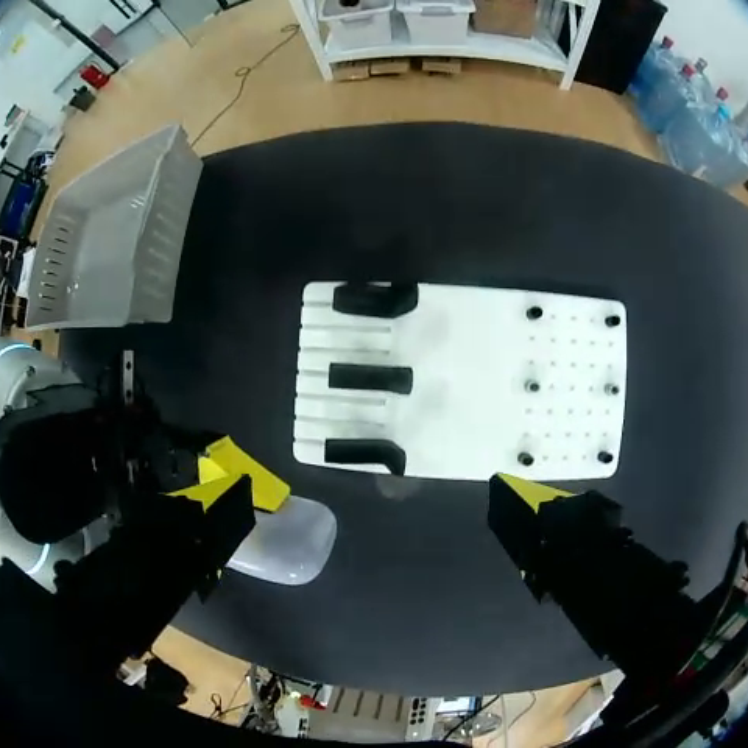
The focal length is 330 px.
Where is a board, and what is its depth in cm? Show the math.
Position in the image: (466, 391)
Endpoints: (455, 478), (467, 285)
Size in the image = √((467 − 455)² + (478 − 285)²) = 193 px
Physical size ≈ 16.1 cm
Distance = focal length × physical size / size in the image = 330 × 16.1 / 193 = 27.5 cm
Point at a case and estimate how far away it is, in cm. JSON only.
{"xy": [290, 544], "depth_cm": 10.6}
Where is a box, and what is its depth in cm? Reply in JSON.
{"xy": [117, 234], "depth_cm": 34.0}
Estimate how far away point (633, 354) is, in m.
0.243
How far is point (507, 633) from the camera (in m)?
0.245
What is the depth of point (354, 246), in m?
0.285
